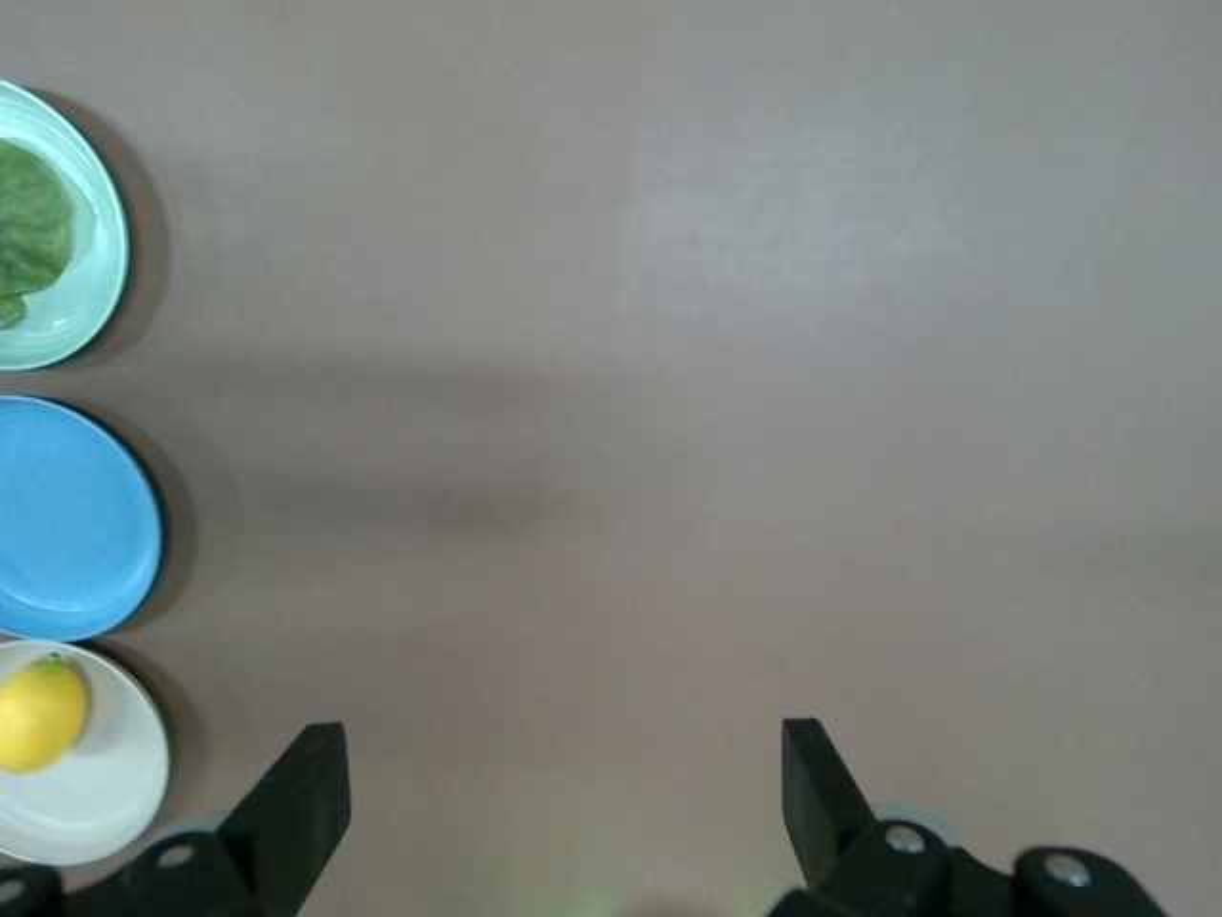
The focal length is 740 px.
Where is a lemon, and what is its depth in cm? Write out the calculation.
Location: (39, 711)
Opposite edges: (44, 658), (44, 767)
Span in pixels = 767 - 658 = 109 px
Physical span ~ 8.3 cm
Depth = focal length * physical span / span in pixels = 740 * 8.3 / 109 = 56.3 cm
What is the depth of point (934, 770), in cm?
60.4
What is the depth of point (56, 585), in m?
0.588
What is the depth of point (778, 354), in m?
0.536
